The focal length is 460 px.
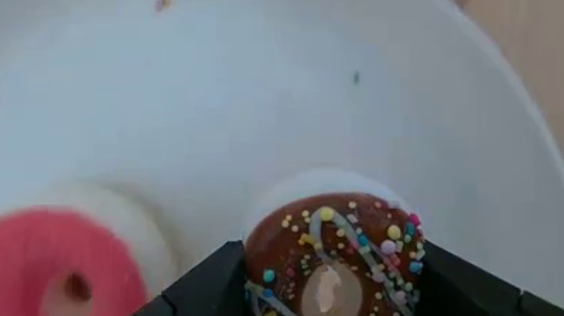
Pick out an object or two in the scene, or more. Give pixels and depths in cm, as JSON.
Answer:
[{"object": "white plate", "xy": [501, 153], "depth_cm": 11.2}, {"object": "red donut", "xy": [48, 281], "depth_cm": 10.4}]

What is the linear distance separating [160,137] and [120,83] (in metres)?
0.017

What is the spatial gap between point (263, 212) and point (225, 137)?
22 millimetres

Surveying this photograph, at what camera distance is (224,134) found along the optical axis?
0.119 metres

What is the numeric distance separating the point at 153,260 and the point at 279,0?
0.070 meters

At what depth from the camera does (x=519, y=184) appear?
4.40 inches

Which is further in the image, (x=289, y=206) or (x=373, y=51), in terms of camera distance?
(x=373, y=51)

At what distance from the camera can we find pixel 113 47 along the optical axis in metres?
0.116

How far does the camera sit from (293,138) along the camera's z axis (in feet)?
0.390

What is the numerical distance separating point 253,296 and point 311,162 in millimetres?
43

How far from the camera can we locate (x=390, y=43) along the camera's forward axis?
11.2 centimetres

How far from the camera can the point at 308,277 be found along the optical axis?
86mm

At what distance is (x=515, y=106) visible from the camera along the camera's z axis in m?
0.115

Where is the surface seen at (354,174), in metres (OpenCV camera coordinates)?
(0.019, 0.004, 0.120)

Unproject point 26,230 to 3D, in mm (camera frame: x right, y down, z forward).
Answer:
(-57, 16, 101)

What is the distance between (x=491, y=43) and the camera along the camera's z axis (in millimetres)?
119
